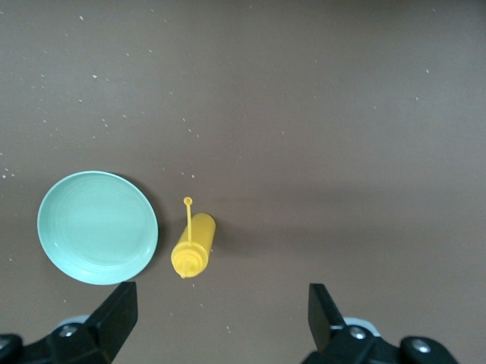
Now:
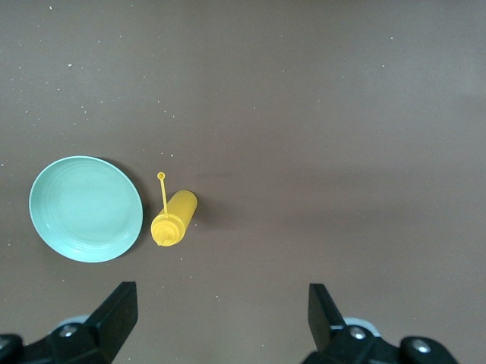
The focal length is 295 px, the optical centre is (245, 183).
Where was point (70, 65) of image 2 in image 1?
[95, 76]
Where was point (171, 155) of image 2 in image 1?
[193, 176]
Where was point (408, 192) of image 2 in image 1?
[435, 229]
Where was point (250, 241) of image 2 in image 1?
[267, 270]
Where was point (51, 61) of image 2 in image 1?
[75, 71]
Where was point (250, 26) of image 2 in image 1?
[284, 49]
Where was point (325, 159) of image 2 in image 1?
[352, 190]
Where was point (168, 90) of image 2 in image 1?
[195, 109]
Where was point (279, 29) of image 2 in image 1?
[314, 55]
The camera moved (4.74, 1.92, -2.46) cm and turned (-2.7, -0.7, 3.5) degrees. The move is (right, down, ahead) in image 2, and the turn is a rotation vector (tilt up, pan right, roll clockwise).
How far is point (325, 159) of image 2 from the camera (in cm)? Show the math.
Match in image 1: (352, 190)
Lens distortion: small
With the camera's turn undone = (352, 190) rotated by (2.7, 0.7, -3.5) degrees = (356, 169)
Parallax in x = 356 − 325 = 31 px
Pixels from centre = 356 − 245 = 111 px
Depth = (focal length × move right − pixels from centre × move ahead) / parallax = (295 × 4.74 − 111 × (-2.46)) / 31 = (1398.3 − (-273.06)) / 31 = 1671.36 / 31 = 53.9 cm
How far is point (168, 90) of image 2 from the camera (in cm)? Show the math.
Match in image 1: (195, 109)
Lens distortion: small
With the camera's turn undone = (195, 109) rotated by (2.7, 0.7, -3.5) degrees = (193, 97)
Parallax in x = 193 − 168 = 25 px
Pixels from centre = 193 − 245 = -52 px
Depth = (focal length × move right − pixels from centre × move ahead) / parallax = (295 × 4.74 − (-52) × (-2.46)) / 25 = (1398.3 − 127.92) / 25 = 1270.38 / 25 = 50.8 cm
